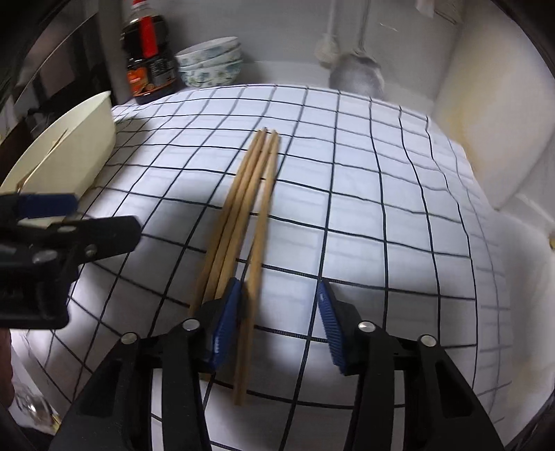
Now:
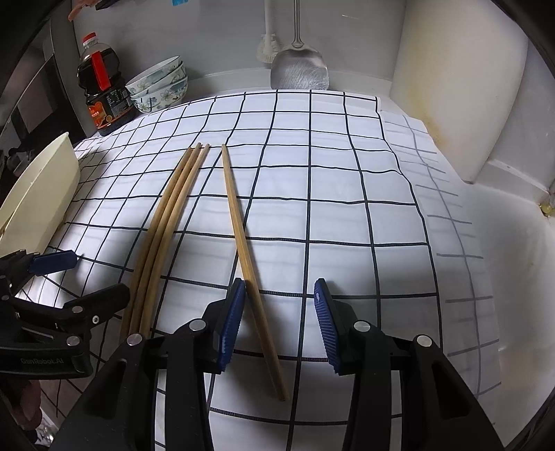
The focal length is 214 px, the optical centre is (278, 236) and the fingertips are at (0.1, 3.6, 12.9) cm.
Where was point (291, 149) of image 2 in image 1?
[358, 152]
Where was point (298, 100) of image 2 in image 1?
[359, 105]
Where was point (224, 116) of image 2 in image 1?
[287, 106]
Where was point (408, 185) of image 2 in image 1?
[456, 205]
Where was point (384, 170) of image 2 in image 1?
[437, 188]
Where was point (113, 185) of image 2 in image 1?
[161, 153]
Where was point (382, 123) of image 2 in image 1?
[431, 143]
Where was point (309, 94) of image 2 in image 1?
[370, 102]
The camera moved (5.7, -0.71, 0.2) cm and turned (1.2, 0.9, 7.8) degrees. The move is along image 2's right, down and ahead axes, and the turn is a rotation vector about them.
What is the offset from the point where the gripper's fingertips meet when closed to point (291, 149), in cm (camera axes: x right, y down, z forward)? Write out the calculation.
In image 1: (358, 152)
Lens distortion: too large to triangulate
Estimated depth ≈ 20.5 cm
Right of the camera ≈ 1.3 cm
Down from the camera ≈ -8.9 cm
From the fingertips = (right, down, depth) - fingertips = (1.3, -8.9, 20.5) - (0.1, 3.6, 12.9) = (1.2, -12.5, 7.6) cm
Between the fingers? no
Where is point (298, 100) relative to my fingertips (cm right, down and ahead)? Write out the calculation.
In image 1: (359, 105)
Lens distortion: too large to triangulate
Estimated depth ≈ 24.7 cm
Right of the camera ≈ 2.8 cm
Down from the camera ≈ -18.6 cm
From the fingertips = (right, down, depth) - fingertips = (2.8, -18.6, 24.7) - (0.1, 3.6, 12.9) = (2.7, -22.2, 11.8) cm
Between the fingers? no
